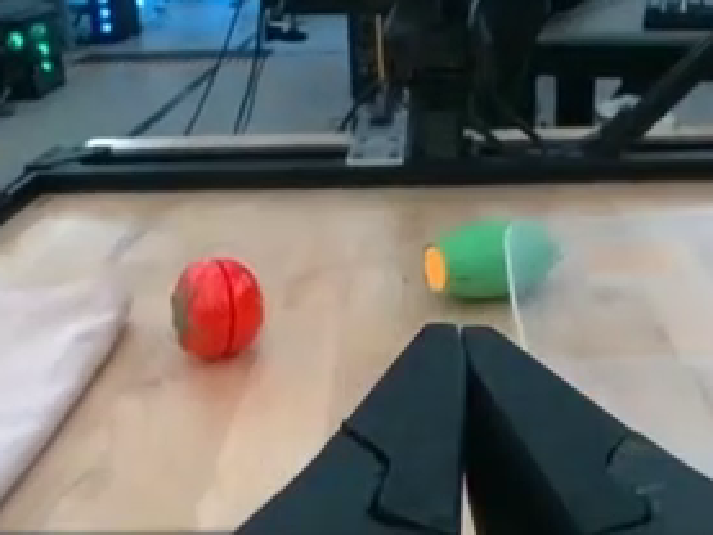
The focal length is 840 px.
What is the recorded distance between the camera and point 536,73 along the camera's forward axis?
106.3cm

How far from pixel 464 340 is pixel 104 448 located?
0.34 m

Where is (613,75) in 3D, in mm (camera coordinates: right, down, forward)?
(322, -240, 1019)

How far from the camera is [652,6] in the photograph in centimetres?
100.5

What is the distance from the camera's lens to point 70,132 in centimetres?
409.6

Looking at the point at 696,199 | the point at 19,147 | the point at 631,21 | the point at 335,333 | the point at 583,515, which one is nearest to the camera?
the point at 583,515

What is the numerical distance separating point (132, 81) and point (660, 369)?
5.03 metres

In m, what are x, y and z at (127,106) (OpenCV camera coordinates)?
(-1.223, -0.866, 4.482)

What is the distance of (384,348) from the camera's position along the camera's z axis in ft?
1.55

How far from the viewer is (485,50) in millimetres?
689

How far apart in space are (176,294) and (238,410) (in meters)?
0.08

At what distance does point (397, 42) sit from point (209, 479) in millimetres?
421

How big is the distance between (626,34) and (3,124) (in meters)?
3.89

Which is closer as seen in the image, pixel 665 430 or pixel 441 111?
pixel 665 430

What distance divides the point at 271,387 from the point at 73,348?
4.46 inches

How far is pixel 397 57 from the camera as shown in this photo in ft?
2.26

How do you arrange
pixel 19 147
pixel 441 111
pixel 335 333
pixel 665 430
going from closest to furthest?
1. pixel 665 430
2. pixel 335 333
3. pixel 441 111
4. pixel 19 147

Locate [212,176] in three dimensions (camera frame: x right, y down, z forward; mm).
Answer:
(-127, -82, 742)

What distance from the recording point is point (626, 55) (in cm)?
99.8

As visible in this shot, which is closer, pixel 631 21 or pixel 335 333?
pixel 335 333

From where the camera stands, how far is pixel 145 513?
36.1cm

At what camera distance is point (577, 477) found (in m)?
0.07

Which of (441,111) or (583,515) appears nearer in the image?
(583,515)
